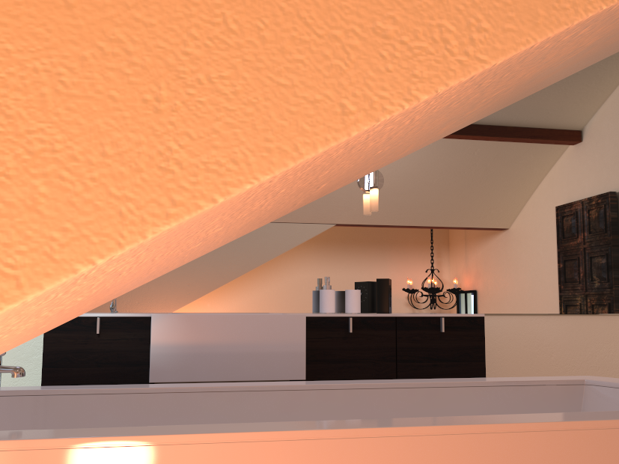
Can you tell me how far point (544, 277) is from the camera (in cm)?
341

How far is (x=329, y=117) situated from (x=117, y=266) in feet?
0.44

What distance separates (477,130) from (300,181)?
3.23 metres

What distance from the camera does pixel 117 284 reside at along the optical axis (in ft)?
1.43

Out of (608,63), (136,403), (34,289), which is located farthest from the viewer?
(608,63)

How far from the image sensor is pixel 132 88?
1.04ft

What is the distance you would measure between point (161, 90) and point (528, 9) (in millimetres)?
202

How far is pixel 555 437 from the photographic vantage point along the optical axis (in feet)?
4.18

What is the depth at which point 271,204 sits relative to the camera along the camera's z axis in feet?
1.50

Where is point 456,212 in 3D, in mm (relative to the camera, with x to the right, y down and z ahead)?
(753, -97, 3377)

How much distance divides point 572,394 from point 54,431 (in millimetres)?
1533

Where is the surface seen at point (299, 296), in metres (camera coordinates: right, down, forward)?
(-0.05, 0.31, 3.18)

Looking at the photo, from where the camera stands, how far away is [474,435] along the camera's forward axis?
1.25m

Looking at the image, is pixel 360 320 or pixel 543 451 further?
pixel 360 320

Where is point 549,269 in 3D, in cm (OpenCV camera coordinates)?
(125, 20, 342)

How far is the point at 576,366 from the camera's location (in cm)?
340

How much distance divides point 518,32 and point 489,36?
0.02 m

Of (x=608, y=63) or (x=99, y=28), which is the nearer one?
(x=99, y=28)

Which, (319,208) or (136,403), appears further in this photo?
(319,208)

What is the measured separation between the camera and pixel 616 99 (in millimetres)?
3648

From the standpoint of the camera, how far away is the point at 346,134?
0.33 metres

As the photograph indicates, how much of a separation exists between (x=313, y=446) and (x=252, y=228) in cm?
72

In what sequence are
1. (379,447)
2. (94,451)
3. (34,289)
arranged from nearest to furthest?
(34,289), (94,451), (379,447)
